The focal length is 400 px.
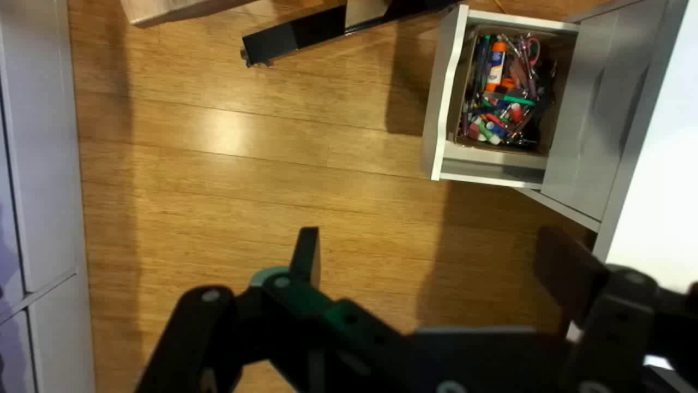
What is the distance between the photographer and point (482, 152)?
0.87m

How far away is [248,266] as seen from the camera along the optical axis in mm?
1356

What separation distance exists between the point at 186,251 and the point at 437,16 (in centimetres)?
108.3

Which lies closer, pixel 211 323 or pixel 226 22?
pixel 211 323

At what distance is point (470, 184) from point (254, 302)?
1.27 metres

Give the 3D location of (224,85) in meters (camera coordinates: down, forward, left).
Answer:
(-0.341, 1.201, 0.382)

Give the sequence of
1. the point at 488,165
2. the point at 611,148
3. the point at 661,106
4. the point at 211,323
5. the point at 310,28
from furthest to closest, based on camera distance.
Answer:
the point at 310,28, the point at 488,165, the point at 611,148, the point at 661,106, the point at 211,323

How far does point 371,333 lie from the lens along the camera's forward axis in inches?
3.45

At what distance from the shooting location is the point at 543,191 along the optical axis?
83.0 centimetres

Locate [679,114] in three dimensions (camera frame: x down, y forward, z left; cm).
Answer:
(-11.0, 52.1, -42.5)

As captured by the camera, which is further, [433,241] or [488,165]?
[433,241]

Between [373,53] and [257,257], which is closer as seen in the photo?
[373,53]

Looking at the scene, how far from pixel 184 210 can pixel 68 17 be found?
636 millimetres

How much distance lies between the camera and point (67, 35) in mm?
1147

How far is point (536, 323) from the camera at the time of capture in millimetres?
1431

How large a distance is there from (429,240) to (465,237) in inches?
4.90

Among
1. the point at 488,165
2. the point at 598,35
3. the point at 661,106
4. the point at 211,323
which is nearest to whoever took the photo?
the point at 211,323

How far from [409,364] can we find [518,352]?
0.03m

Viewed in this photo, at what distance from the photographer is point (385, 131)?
4.110 feet

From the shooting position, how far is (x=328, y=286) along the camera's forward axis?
1.39m

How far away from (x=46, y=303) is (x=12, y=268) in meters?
0.18

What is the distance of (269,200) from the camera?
129.7 centimetres

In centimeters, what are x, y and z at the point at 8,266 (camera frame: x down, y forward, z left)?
(17.1, 102.1, 87.6)
